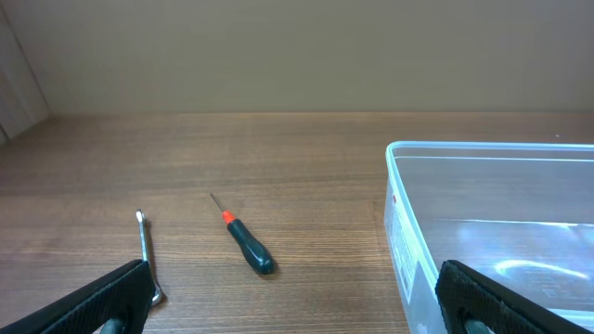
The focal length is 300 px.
Operator: To find the container at pixel (489,200) in a copy of this photo rotated 180 degrees, should you look on the left or right?
(A) right
(B) left
Robot: (B)
Operator: Which side of the container at pixel (489,200) would you tap to send it toward the middle of the picture, right or left?
(A) right
(B) left
Robot: (A)
